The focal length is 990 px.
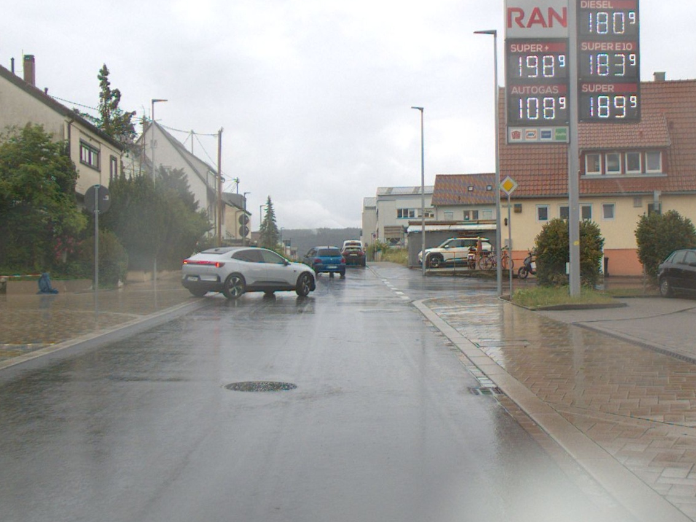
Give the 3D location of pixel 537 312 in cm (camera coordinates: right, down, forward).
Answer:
(454, 119, 2367)

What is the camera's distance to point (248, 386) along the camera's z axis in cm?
1125

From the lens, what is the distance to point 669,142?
48.2 meters

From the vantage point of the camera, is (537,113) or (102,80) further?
(102,80)

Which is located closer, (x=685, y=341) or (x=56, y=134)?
(x=685, y=341)

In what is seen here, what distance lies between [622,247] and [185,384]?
131ft

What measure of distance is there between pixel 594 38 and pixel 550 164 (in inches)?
992

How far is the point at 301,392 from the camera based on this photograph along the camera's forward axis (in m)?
10.6

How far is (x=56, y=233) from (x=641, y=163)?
2774cm

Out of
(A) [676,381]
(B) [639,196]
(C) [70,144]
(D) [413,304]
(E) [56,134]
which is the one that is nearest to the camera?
(A) [676,381]

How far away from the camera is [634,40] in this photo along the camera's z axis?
24902mm

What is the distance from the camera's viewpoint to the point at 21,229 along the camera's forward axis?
3868cm

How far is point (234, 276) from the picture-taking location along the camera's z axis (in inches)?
1213

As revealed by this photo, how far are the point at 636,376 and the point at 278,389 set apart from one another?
4.11 m

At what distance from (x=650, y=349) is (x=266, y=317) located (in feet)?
62.9

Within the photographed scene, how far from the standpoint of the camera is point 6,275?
1388 inches

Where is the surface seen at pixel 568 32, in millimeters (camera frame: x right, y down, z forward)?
(5619, -5554, 24985)

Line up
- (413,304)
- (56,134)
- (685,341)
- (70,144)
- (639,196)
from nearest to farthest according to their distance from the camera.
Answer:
1. (685,341)
2. (413,304)
3. (70,144)
4. (56,134)
5. (639,196)

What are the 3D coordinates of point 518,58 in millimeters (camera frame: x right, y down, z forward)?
(4656, -5303, 26927)

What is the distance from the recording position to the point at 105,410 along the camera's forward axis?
9601mm

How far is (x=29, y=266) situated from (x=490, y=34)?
19649 millimetres

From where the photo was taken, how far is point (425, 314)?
2340 cm

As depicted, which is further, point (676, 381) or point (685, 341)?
point (685, 341)
